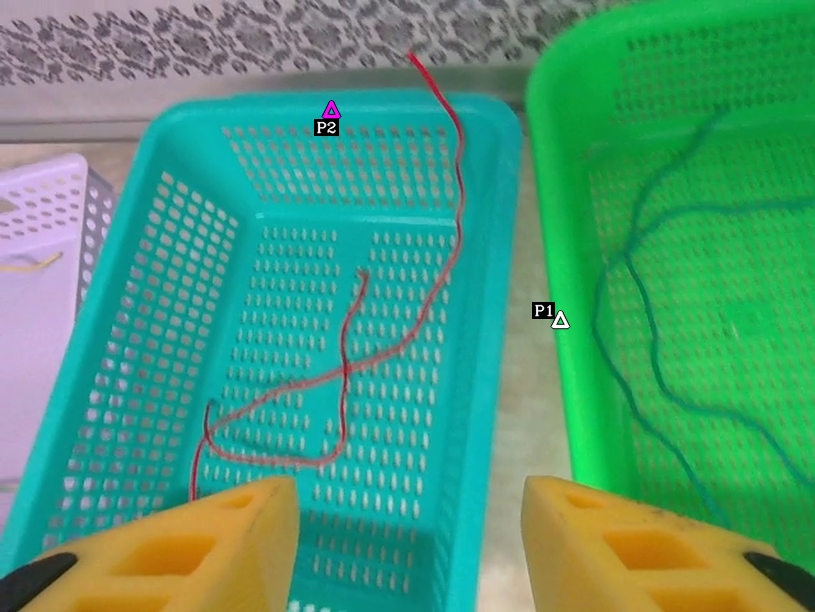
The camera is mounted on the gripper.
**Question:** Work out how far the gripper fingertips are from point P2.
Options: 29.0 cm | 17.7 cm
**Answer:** 29.0 cm

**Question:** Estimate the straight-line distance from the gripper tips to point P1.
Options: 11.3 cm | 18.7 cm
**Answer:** 18.7 cm

